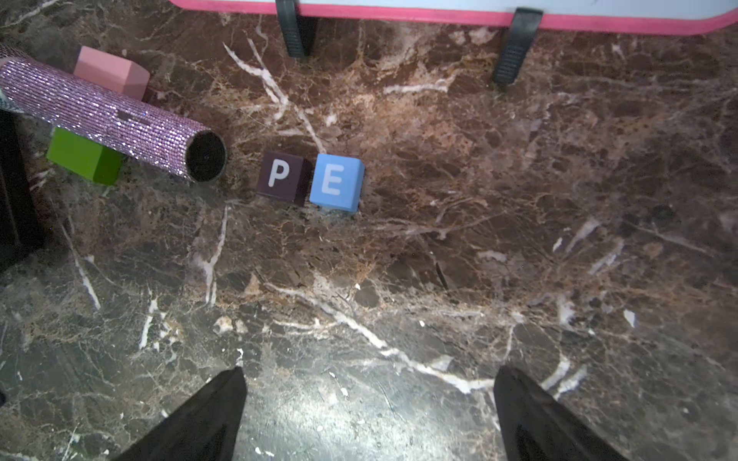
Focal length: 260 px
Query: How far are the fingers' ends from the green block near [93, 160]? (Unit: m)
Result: I'd put it at 0.268 m.
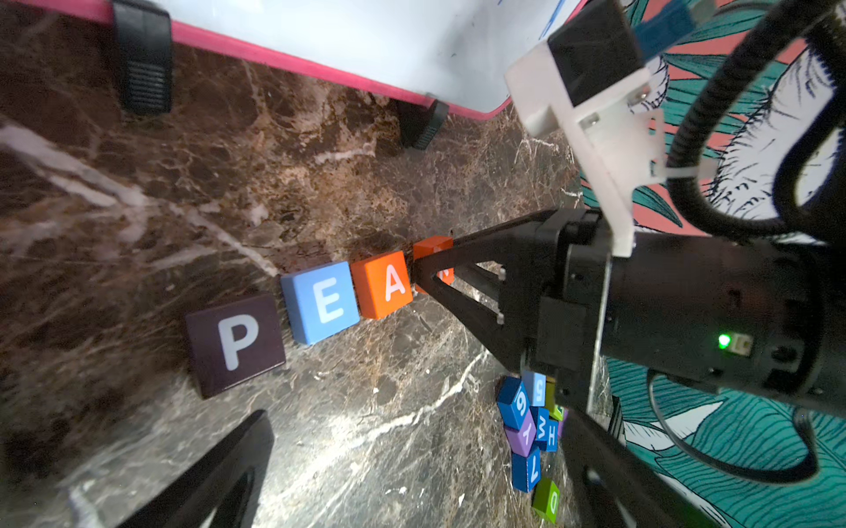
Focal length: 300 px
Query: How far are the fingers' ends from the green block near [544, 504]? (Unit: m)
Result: I'd put it at 0.307 m.
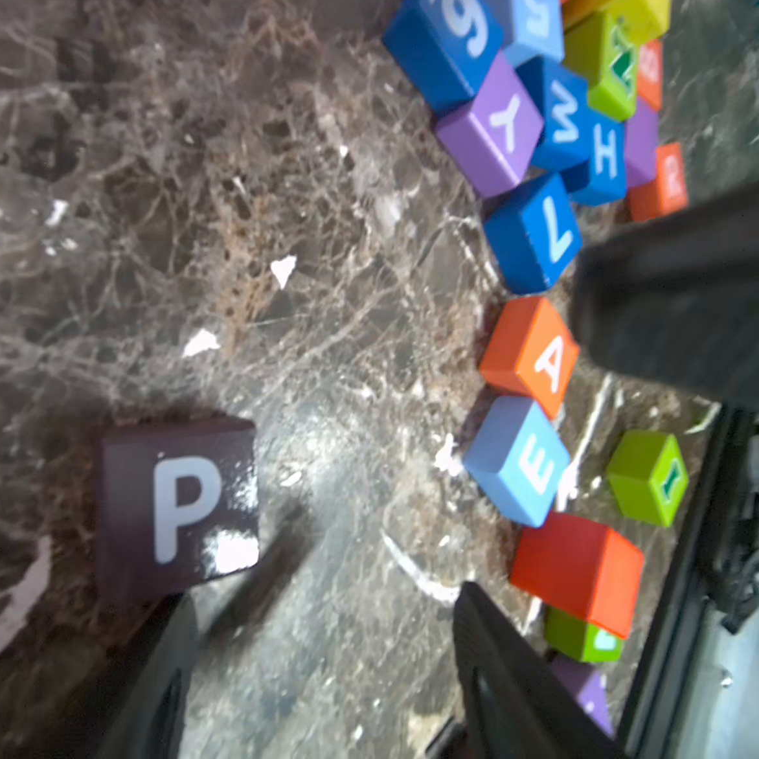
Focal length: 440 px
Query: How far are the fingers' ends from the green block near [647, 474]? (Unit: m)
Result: I'd put it at 0.168 m.
